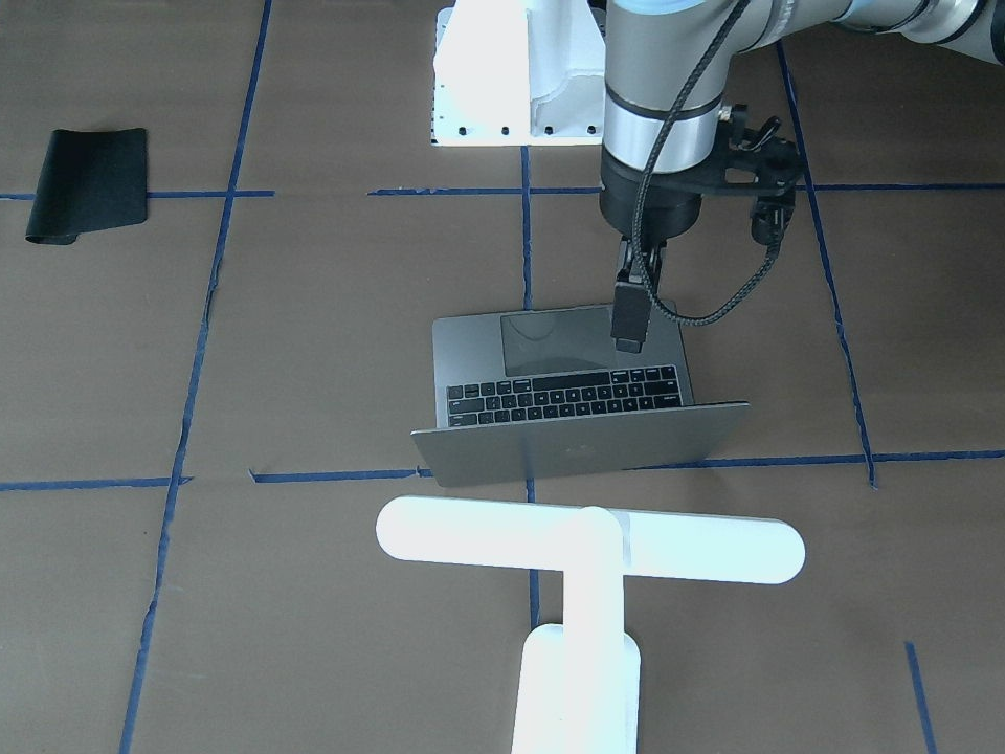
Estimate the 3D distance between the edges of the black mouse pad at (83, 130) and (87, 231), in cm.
15.6
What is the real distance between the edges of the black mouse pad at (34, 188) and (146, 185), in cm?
13.8
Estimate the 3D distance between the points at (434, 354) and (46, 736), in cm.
54.2
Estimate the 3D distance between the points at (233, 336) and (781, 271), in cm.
70.2
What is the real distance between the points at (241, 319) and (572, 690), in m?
0.682
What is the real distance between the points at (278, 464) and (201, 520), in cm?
9.8
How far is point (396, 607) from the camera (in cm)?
76.8
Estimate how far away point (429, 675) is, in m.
0.744
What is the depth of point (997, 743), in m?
0.741
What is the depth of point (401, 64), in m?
1.081
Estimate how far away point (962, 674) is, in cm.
76.0
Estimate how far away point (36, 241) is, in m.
0.925
